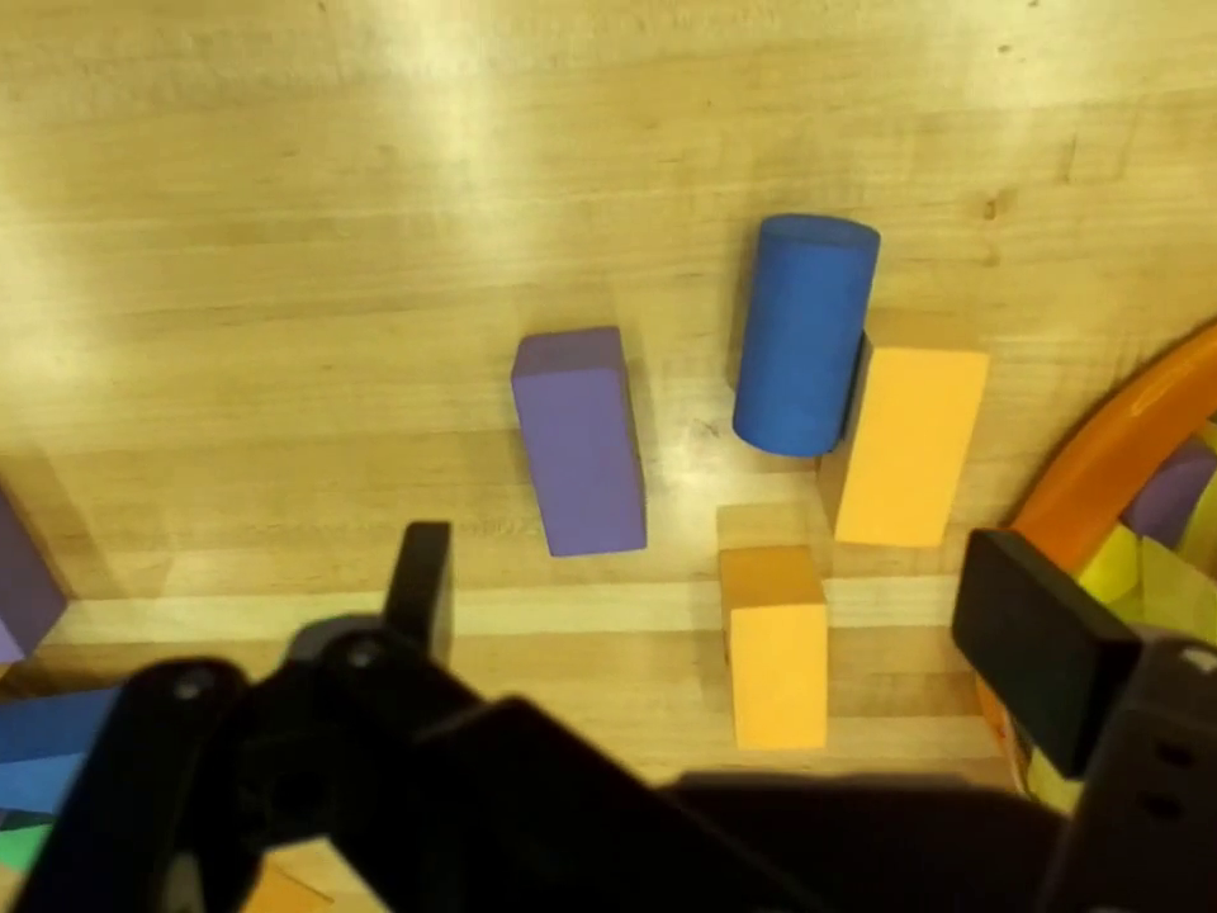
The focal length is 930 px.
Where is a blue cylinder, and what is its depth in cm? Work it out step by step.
Pixel: (818, 249)
Edges: (781, 454), (823, 217)
Apparent span = sqrt((823 - 781)^2 + (454 - 217)^2) = 241 px
Real span ≈ 8.0 cm
Distance from the camera = focal length * real span / apparent span = 930 * 8.0 / 241 = 30.9 cm
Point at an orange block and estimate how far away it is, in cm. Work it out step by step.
Pixel: (890, 473)
Edges: (870, 543), (934, 315)
Apparent span = sqrt((934 - 870)^2 + (543 - 315)^2) = 237 px
Real span ≈ 8.3 cm
Distance from the camera = focal length * real span / apparent span = 930 * 8.3 / 237 = 32.6 cm
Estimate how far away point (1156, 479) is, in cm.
31.0
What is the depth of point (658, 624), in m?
0.412
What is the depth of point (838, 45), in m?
0.292
